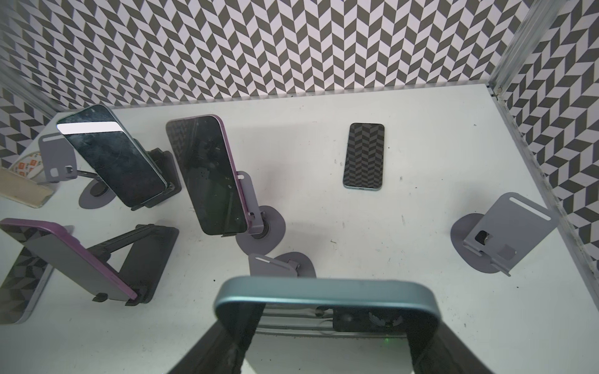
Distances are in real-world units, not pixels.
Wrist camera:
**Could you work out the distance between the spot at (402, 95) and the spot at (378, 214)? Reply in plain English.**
distance from the spot at (402, 95) to the spot at (378, 214) is roughly 30.4cm

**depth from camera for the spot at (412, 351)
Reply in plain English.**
Seen from the camera, the spot at (412, 351) lies at a depth of 7.9cm.

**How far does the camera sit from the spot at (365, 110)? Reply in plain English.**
The camera is separated from the spot at (365, 110) by 47.8cm.

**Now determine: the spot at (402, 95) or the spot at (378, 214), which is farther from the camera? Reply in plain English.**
Seen from the camera, of the spot at (402, 95) and the spot at (378, 214) the further one is the spot at (402, 95).

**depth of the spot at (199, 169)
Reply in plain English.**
The distance from the camera to the spot at (199, 169) comes out to 26.1cm.

